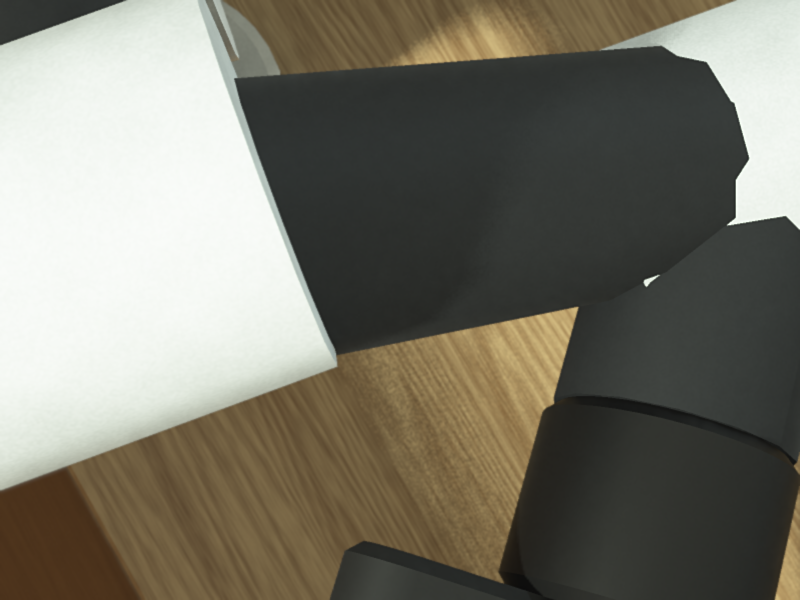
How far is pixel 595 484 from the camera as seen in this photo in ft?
0.794

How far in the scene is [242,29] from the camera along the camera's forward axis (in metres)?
0.417

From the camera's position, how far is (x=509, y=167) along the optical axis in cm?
22.3

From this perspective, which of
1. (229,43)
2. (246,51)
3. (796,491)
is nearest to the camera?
(796,491)

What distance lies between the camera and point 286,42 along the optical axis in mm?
453

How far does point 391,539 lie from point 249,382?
25.0 centimetres

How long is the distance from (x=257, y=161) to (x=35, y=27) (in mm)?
54

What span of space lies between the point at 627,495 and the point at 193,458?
236 mm

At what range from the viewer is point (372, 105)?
8.53 inches

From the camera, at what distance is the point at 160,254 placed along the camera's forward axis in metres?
0.177

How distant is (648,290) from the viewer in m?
0.254

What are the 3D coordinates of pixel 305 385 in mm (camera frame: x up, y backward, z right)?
(-32, -442, -35)

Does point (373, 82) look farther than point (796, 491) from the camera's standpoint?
No

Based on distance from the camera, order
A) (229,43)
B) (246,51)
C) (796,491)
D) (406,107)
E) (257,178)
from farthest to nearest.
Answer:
(246,51) > (229,43) > (796,491) > (406,107) > (257,178)

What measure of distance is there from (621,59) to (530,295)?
0.186 ft

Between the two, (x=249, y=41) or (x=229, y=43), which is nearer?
(x=229, y=43)

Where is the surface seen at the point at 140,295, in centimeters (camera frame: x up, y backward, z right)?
(0.1, -17.9, -3.9)

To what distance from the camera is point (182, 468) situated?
1.440ft

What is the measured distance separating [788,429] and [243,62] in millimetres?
242

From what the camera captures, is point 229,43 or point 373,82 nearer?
point 373,82

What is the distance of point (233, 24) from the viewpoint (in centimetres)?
41.8

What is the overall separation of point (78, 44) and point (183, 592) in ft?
0.952

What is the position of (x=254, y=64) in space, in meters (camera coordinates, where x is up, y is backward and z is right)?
(0.082, -0.416, -0.051)
